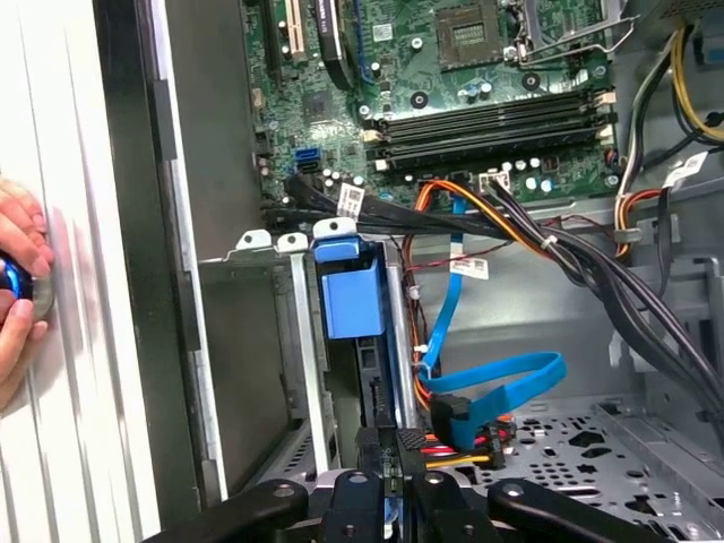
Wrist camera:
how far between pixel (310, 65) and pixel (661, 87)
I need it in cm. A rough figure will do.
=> 24
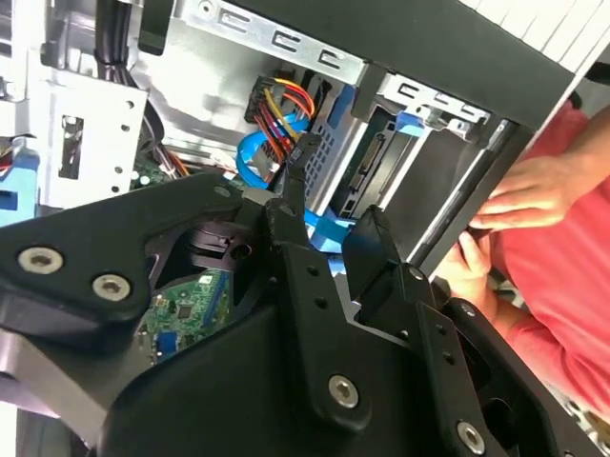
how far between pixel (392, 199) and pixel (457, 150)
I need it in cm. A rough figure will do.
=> 8
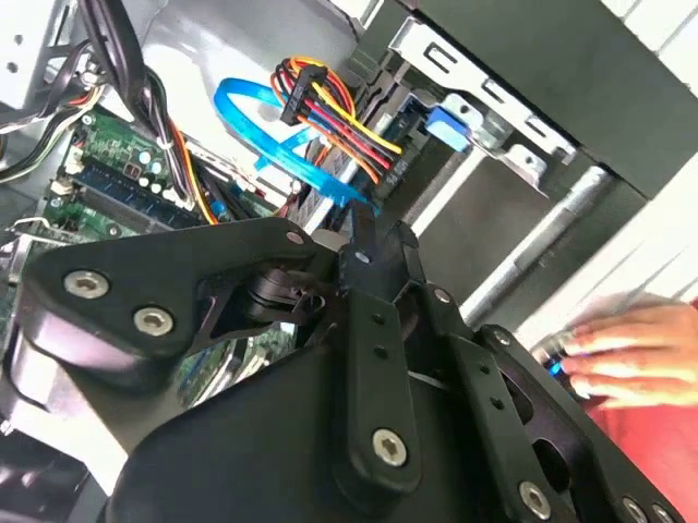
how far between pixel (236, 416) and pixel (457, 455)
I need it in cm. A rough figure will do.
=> 4
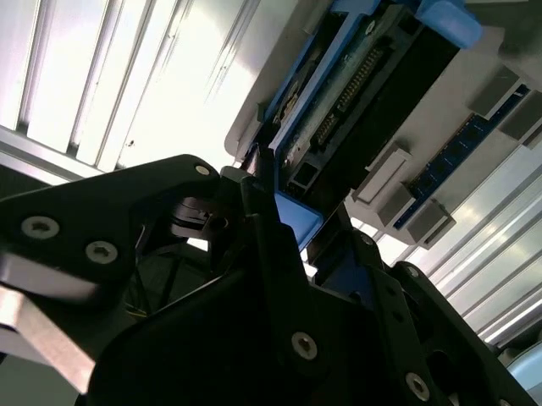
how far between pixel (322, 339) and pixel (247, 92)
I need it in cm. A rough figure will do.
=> 22
